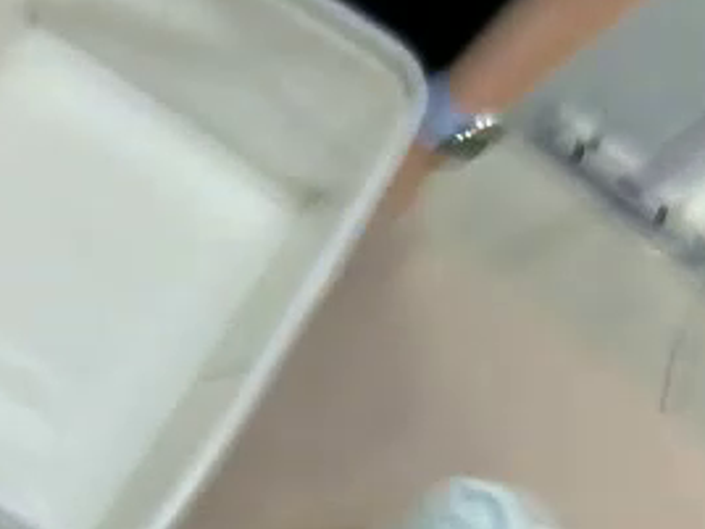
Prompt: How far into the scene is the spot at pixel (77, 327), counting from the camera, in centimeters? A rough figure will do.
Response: 48 centimeters.

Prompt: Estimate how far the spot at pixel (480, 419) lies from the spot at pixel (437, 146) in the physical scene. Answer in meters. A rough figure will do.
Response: 0.18 meters.

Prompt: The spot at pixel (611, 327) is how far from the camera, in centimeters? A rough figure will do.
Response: 189 centimeters.

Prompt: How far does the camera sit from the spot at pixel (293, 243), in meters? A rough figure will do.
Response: 0.52 meters.

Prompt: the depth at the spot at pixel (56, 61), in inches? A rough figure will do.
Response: 21 inches.

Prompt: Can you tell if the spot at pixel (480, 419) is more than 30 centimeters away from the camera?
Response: Yes.

